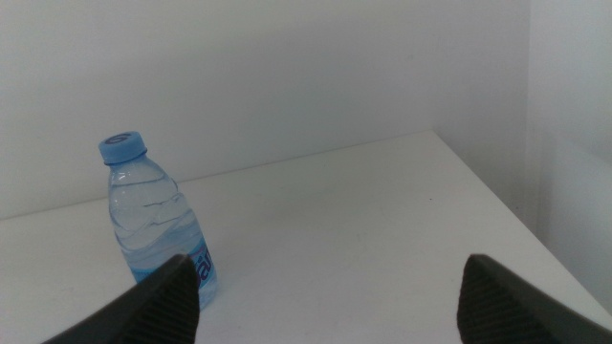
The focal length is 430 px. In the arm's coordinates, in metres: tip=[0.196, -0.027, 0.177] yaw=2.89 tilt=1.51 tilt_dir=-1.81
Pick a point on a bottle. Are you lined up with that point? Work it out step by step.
Bottle: pixel (158, 232)
Spot straight below the gripper: below the picture
Gap right in the picture ~ -0.139 m
Gap up in the picture ~ 0.195 m
Picture right, in the arm's axes = (cos(yaw), sin(yaw)) = (cos(2.89), sin(2.89)) = (-0.969, 0.249)
Picture up, in the arm's axes = (-sin(yaw), cos(yaw)) = (-0.249, -0.969)
Move = gap right * picture right + gap up * picture up = -0.139 * (-0.969, 0.249) + 0.195 * (-0.249, -0.969) = (0.086, -0.224) m
New position = tip + move = (0.196, -0.027) + (0.086, -0.224) = (0.282, -0.251) m
Distance to move = sqrt(0.086**2 + (-0.224)**2) = 0.240 m
Lined up (within 0.02 m)? 0.240 >= 0.02, so no
